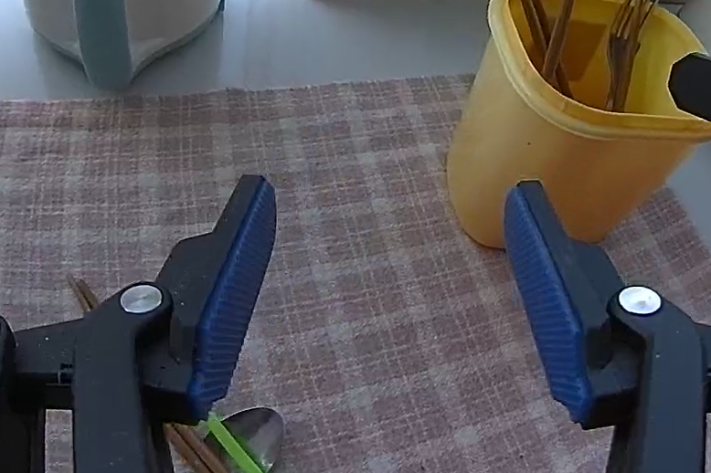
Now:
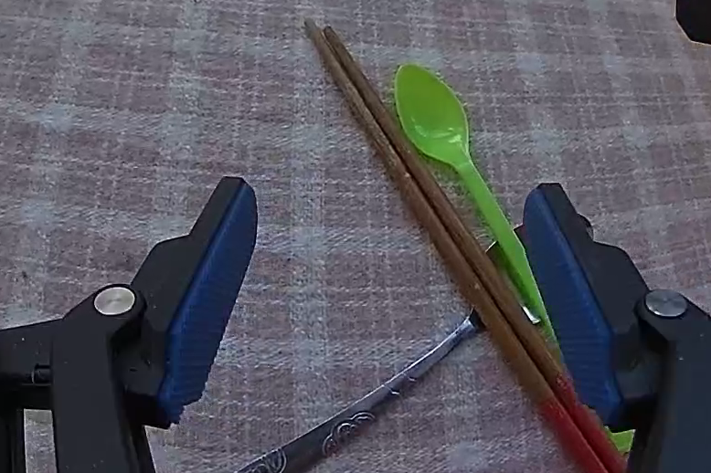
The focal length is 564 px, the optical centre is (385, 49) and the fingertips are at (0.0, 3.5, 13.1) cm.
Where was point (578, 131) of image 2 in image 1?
[283, 336]
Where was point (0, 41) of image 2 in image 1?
out of view
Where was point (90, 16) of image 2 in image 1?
out of view
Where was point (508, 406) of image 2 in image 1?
out of view
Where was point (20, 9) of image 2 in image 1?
out of view
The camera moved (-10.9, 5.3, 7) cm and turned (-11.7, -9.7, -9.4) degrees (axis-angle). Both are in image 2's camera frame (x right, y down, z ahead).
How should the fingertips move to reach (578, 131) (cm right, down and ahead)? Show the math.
Same point in image 1: (283, 336)
Lens distortion: too large to triangulate
Depth by eye: about 23.3 cm
Right of the camera: about 8.3 cm
Down from the camera: about 3.6 cm
Offset = (right, down, depth) - fingertips = (8.3, 3.6, 23.3) - (0.0, 3.5, 13.1) = (8.3, 0.1, 10.2) cm
Would closing now pinch that exact spot? no
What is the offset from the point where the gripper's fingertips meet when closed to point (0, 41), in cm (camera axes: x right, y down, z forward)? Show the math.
Same point in image 1: out of view, so can't triangulate
Depth by eye: about 19.5 cm
Right of the camera: about -16.1 cm
Down from the camera: about -0.3 cm
Offset = (right, down, depth) - fingertips = (-16.1, -0.3, 19.5) - (0.0, 3.5, 13.1) = (-16.1, -3.8, 6.4) cm
Would closing now pinch that exact spot? no
